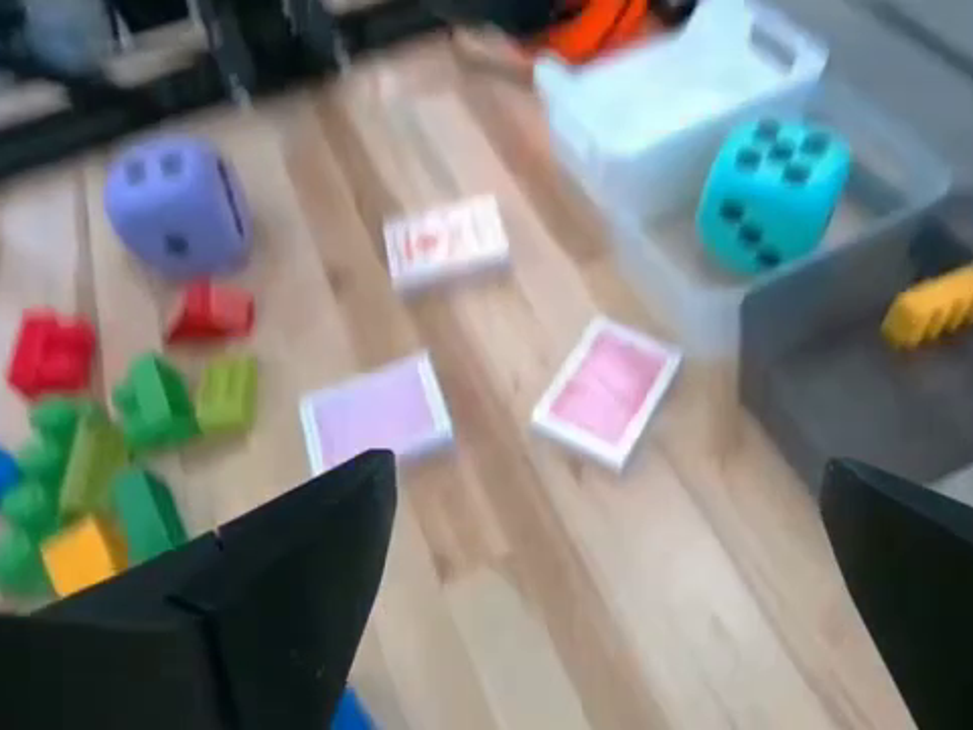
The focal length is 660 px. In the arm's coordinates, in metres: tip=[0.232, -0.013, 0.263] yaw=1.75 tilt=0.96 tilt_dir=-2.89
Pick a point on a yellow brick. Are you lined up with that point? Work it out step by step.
Yellow brick: pixel (939, 305)
Going straight down, the gripper lands at: (620, 706)
Offset right in the image ≈ 0.215 m
Offset up in the image ≈ 0.222 m
Image right, in the arm's axes = (cos(yaw), sin(yaw)) = (cos(1.75), sin(1.75)) = (-0.178, 0.984)
Image up, in the arm's axes = (-sin(yaw), cos(yaw)) = (-0.984, -0.178)
Move = offset right · image right + offset up · image up = 0.215 · (-0.178, 0.984) + 0.222 · (-0.984, -0.178) = (-0.257, 0.172) m
Goal = tip + move = (0.232, -0.013) + (-0.257, 0.172) = (-0.025, 0.159) m
Distance to move = √((-0.257)² + 0.172²) = 0.309 m
Lined up (within 0.02 m)? 0.309 ≥ 0.02, so no
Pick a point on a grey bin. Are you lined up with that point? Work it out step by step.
Grey bin: pixel (874, 406)
Going straight down, the gripper lands at: (620, 706)
Offset right in the image ≈ 0.172 m
Offset up in the image ≈ 0.171 m
Image right, in the arm's axes = (cos(yaw), sin(yaw)) = (cos(1.75), sin(1.75)) = (-0.178, 0.984)
Image up, in the arm's axes = (-sin(yaw), cos(yaw)) = (-0.984, -0.178)
Move = offset right · image right + offset up · image up = 0.172 · (-0.178, 0.984) + 0.171 · (-0.984, -0.178) = (-0.199, 0.139) m
Goal = tip + move = (0.232, -0.013) + (-0.199, 0.139) = (0.033, 0.126) m
Distance to move = √((-0.199)² + 0.139²) = 0.243 m
Lined up (within 0.02 m)? 0.243 ≥ 0.02, so no
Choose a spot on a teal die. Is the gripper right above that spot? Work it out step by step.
Teal die: pixel (773, 187)
Going straight down, the gripper lands at: (620, 706)
Offset right in the image ≈ 0.112 m
Offset up in the image ≈ 0.281 m
Image right, in the arm's axes = (cos(yaw), sin(yaw)) = (cos(1.75), sin(1.75)) = (-0.178, 0.984)
Image up, in the arm's axes = (-sin(yaw), cos(yaw)) = (-0.984, -0.178)
Move = offset right · image right + offset up · image up = 0.112 · (-0.178, 0.984) + 0.281 · (-0.984, -0.178) = (-0.296, 0.060) m
Goal = tip + move = (0.232, -0.013) + (-0.296, 0.060) = (-0.064, 0.047) m
Distance to move = √((-0.296)² + 0.060²) = 0.302 m
Lined up (within 0.02 m)? 0.302 ≥ 0.02, so no
